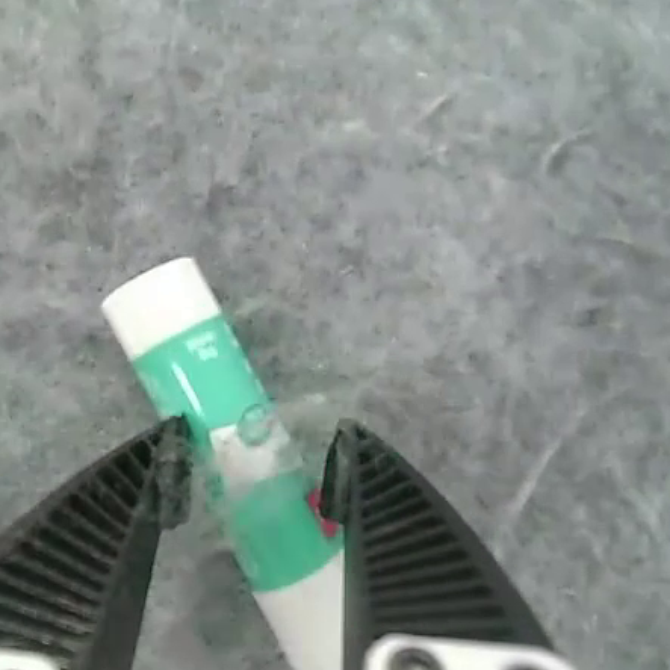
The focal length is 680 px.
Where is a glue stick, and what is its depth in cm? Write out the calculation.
Location: (164, 315)
Opposite edges: (209, 500), (296, 454)
Apparent span = √((296 - 209)² + (500 - 454)²) = 98 px
Physical span ≈ 1.8 cm
Depth = focal length · physical span / apparent span = 680 · 1.8 / 98 = 12.5 cm
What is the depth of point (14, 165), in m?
0.15
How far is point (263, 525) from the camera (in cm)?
12.1
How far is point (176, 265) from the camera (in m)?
0.13
